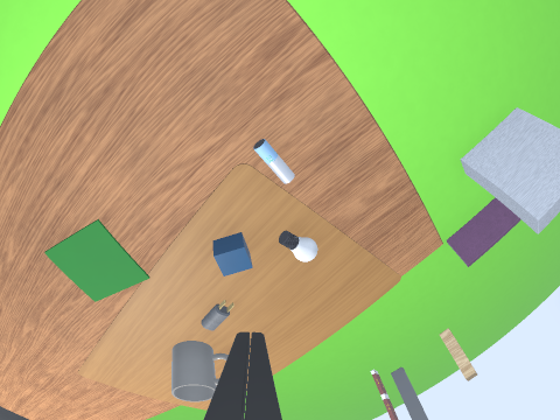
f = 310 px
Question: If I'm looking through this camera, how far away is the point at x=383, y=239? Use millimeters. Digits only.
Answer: 403

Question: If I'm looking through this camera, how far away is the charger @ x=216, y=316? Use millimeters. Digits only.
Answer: 391

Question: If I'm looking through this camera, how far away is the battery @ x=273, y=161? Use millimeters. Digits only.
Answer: 292

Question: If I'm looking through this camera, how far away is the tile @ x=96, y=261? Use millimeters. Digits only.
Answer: 323

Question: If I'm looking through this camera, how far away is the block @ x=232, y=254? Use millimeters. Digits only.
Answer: 326

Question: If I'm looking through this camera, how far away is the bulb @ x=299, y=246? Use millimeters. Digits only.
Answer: 344

